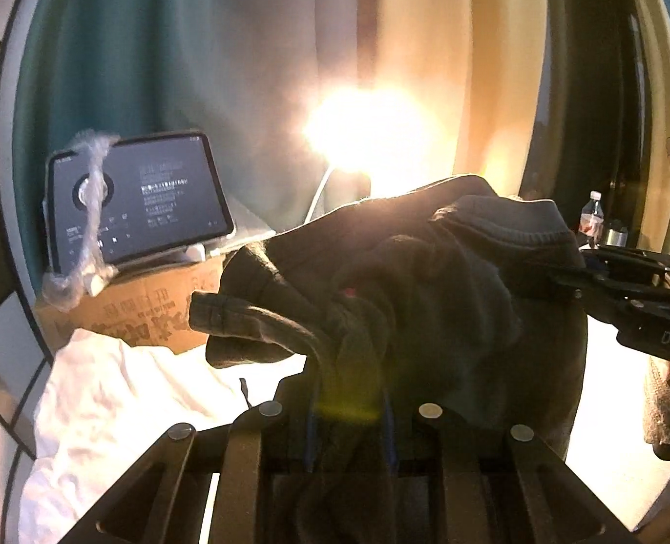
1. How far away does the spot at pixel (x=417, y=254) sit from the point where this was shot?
12.8 centimetres
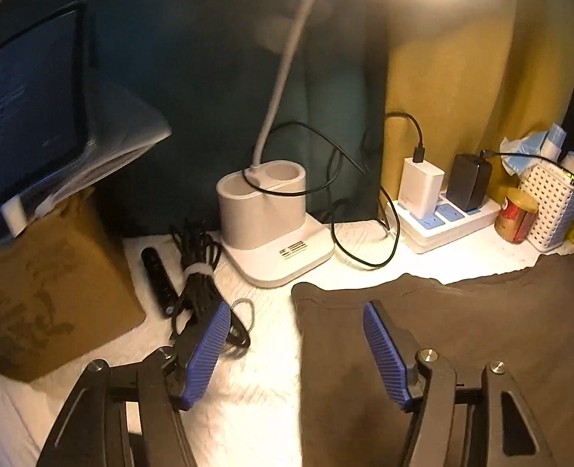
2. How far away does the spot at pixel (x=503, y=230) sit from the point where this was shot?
25.3 centimetres
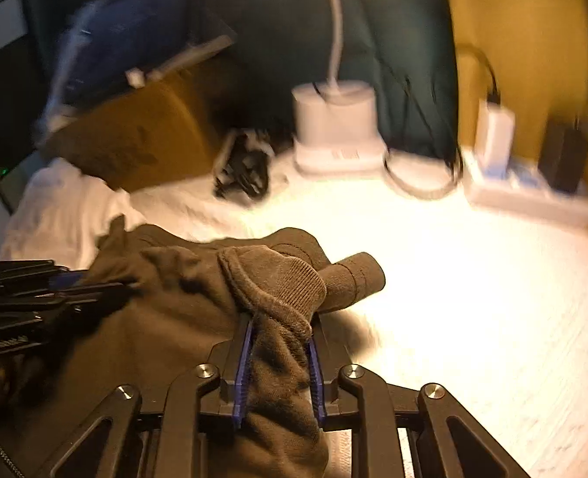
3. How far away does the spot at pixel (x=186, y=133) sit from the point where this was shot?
25.2 centimetres
